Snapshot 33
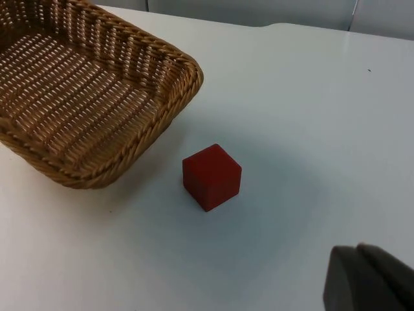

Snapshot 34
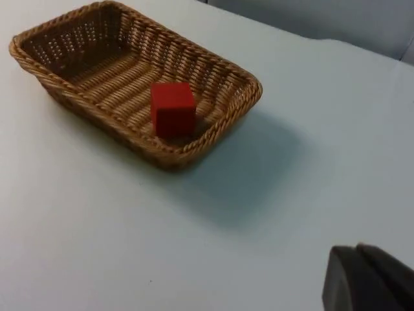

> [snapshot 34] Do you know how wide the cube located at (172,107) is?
Around 5.8 cm across.
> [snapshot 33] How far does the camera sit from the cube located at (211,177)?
43.9 cm.
